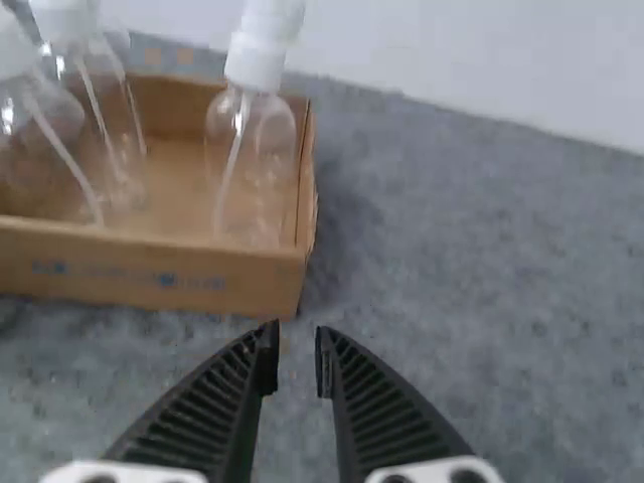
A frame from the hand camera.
dist the surface at (89, 46) to the surface at (308, 383): 7.5 inches
dist the surface at (629, 298) to the surface at (138, 184): 12.5 inches
dist the surface at (433, 217) to the surface at (505, 354): 4.2 inches
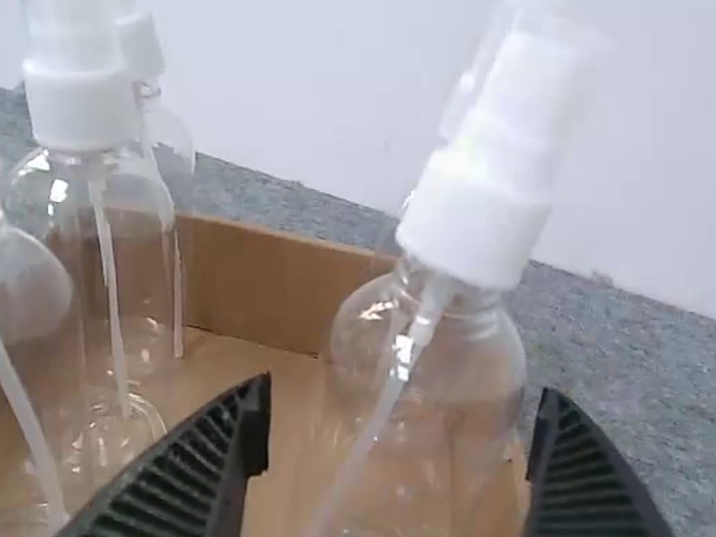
dist the surface at (237, 51) to the surface at (265, 517): 11.1 inches
dist the surface at (675, 361) to the surface at (500, 517): 7.4 inches
dist the surface at (414, 530) to the surface at (113, 510): 4.9 inches
